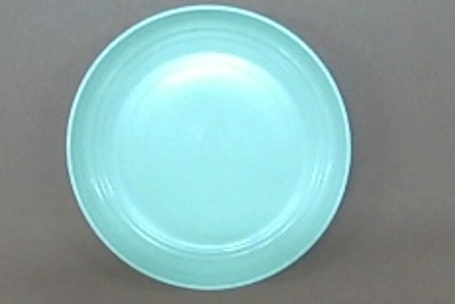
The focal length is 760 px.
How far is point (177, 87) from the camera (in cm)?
53.9
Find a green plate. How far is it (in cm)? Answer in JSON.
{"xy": [206, 142], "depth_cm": 54.6}
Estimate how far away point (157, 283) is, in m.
0.57
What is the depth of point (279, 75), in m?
0.53
